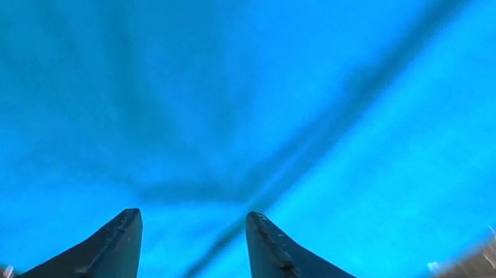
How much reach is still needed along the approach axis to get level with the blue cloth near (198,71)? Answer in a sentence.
Depth-wise, along the approach, the blue cloth near (198,71) lies in front of the fingers by 38 millimeters.

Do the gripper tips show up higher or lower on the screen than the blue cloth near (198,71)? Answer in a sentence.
The gripper tips are lower in the picture.

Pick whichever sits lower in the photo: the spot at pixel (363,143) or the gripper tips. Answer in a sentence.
In the photo, the gripper tips appear lower than the spot at pixel (363,143).

